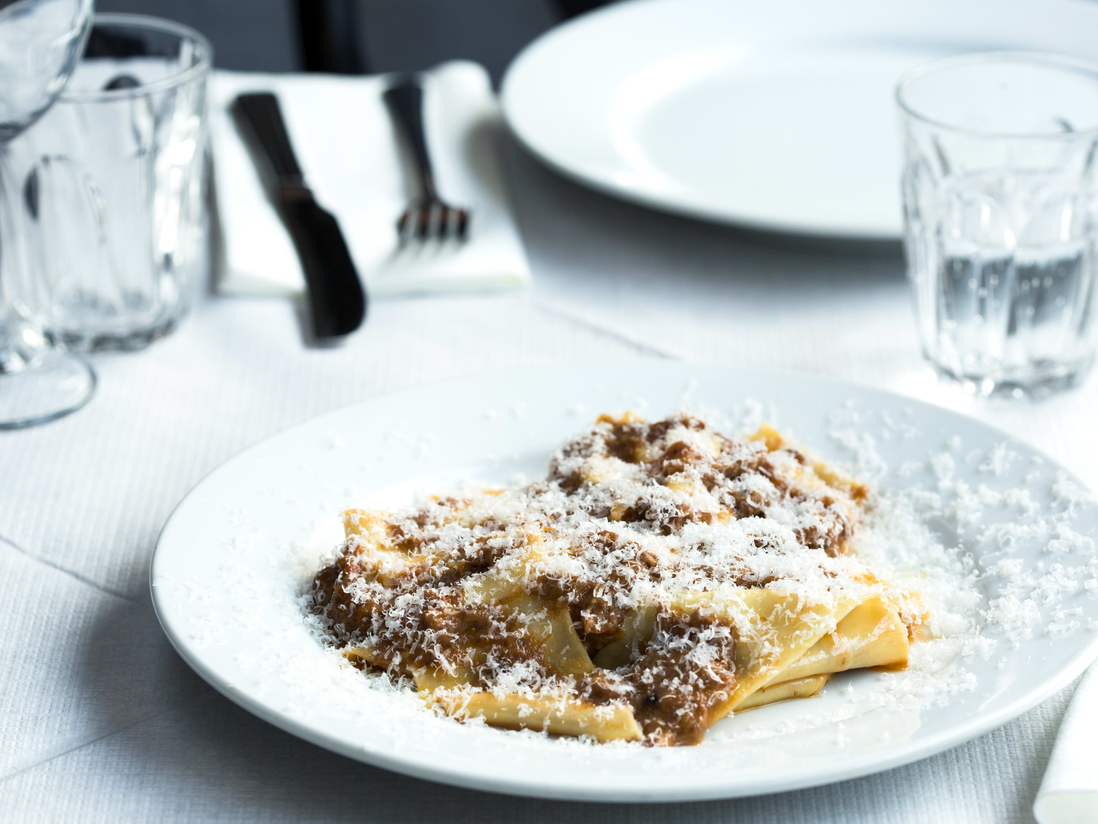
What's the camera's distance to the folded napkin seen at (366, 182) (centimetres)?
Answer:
It's 81.0 centimetres away.
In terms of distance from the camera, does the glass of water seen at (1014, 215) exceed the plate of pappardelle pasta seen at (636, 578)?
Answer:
yes
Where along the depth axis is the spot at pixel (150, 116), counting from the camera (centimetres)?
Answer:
70.3 centimetres, roughly.
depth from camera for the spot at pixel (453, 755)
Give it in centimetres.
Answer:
About 47.9 centimetres from the camera.
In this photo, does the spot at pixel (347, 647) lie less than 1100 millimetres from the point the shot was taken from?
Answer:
yes
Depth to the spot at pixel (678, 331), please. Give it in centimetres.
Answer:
Depth: 73.7 centimetres.
